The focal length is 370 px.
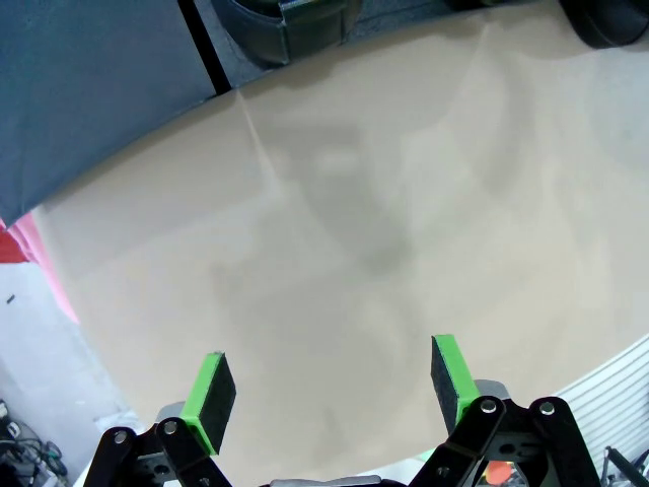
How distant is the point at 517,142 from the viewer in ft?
0.872

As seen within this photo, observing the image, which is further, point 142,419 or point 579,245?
point 142,419

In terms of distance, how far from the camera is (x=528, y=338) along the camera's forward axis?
307 mm

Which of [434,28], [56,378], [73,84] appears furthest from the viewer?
[56,378]

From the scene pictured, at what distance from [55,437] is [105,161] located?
216.9 cm

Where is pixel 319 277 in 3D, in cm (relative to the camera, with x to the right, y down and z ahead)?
(-0.5, 2.2, 29.3)

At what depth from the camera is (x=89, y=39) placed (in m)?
0.171

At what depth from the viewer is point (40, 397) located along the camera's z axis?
142.2 cm

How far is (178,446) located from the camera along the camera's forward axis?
8.5cm

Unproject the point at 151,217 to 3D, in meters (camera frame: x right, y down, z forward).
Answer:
(-0.144, -0.027, 0.281)

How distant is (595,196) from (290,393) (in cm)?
33.9

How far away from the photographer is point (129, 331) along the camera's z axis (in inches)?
12.01

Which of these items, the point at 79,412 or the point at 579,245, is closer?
the point at 579,245

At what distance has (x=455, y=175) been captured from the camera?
273 mm

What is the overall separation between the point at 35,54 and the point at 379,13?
23.1 centimetres

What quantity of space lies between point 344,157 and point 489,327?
0.195 metres

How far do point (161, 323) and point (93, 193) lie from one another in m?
0.131

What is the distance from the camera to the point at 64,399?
141.7 cm

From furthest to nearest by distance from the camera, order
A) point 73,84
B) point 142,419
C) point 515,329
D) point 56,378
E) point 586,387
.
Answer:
point 56,378 > point 586,387 > point 142,419 > point 515,329 > point 73,84

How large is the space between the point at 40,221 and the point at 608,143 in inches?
21.65

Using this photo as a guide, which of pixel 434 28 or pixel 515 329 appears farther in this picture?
pixel 515 329

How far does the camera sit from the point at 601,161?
10.50 inches

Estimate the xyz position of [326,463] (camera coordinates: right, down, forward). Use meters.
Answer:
(0.000, 0.222, 0.340)
